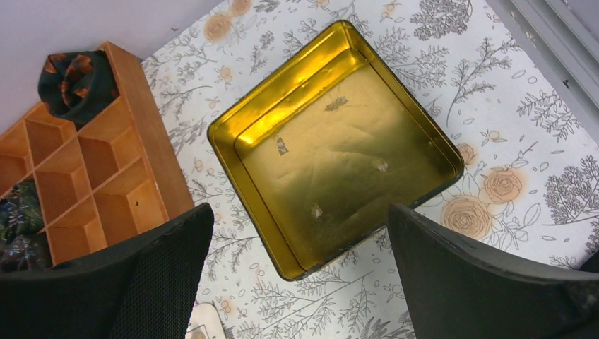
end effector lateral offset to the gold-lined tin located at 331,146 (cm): right: 3.0
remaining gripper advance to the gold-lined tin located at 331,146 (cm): 13.4
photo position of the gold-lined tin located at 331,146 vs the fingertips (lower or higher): higher
